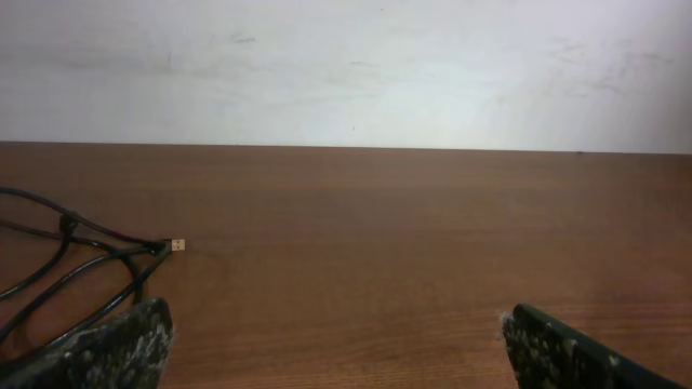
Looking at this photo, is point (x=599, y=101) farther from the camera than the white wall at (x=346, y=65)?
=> Yes
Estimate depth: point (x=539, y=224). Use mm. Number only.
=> 465
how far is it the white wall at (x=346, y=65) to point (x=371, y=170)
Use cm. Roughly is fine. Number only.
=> 17
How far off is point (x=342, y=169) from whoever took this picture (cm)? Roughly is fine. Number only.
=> 56
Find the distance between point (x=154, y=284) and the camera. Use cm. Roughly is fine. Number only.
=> 32
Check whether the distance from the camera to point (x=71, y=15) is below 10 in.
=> No
